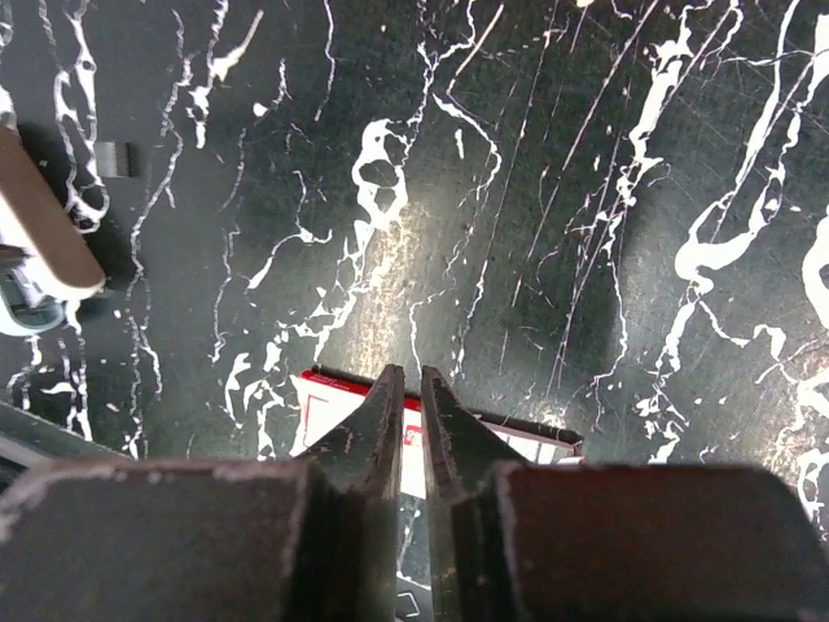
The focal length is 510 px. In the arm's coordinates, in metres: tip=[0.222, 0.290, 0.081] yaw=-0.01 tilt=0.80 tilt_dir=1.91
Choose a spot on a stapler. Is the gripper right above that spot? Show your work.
Stapler: at (49, 271)
Spot straight below the gripper: (469, 342)
Offset right in the image ≈ -0.192 m
Offset up in the image ≈ 0.031 m
Image right, in the arm's axes = (cos(yaw), sin(yaw)) = (cos(-0.01), sin(-0.01)) = (1.000, -0.010)
Image up, in the arm's axes = (-sin(yaw), cos(yaw)) = (0.010, 1.000)
Move = offset right × image right + offset up × image up = -0.192 × (1.000, -0.010) + 0.031 × (0.010, 1.000) = (-0.192, 0.033) m
Target = tip + move = (0.222, 0.290) + (-0.192, 0.033) = (0.030, 0.323) m
Distance to move = √((-0.192)² + 0.033²) = 0.195 m
Lined up (within 0.02 m)? 0.195 ≥ 0.02, so no
